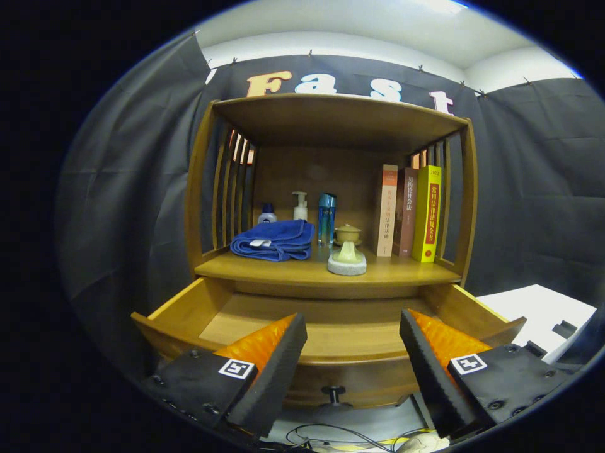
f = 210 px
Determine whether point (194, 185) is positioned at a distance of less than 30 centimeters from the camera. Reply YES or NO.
NO

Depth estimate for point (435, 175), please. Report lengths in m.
0.430 meters, roughly.

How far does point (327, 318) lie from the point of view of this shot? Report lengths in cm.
Its depth is about 41.4 centimeters.

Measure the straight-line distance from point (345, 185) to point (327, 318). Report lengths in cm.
About 49.1 centimeters.

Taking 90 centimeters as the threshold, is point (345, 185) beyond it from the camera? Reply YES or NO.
NO

